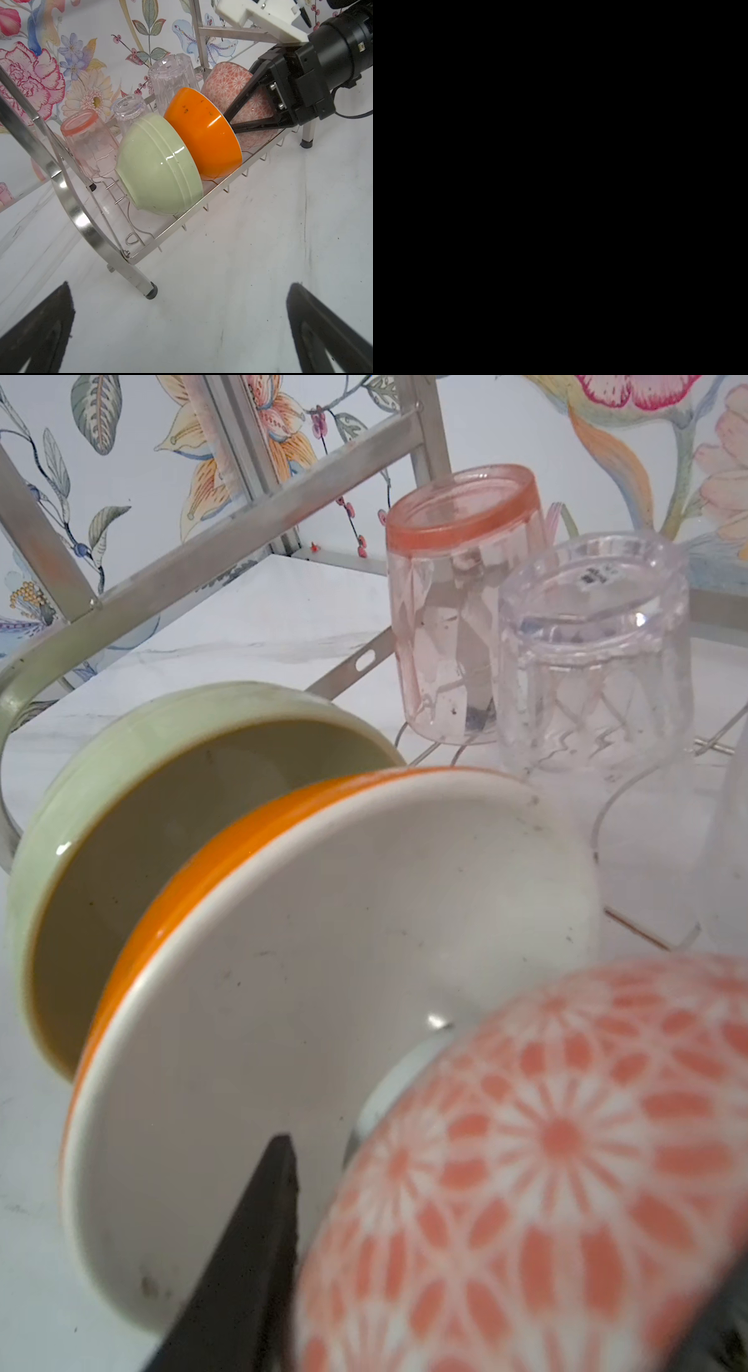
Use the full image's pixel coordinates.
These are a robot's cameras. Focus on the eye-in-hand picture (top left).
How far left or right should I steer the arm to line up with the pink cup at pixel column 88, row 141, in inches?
5.1 in to the left
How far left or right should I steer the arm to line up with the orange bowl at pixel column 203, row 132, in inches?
1.1 in to the right
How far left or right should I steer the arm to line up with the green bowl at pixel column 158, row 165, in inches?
0.7 in to the left
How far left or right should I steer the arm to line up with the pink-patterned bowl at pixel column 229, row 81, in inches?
2.3 in to the right
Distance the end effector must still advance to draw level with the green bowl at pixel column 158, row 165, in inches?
5.0 in
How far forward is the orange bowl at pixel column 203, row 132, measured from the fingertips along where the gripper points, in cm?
15.9 cm
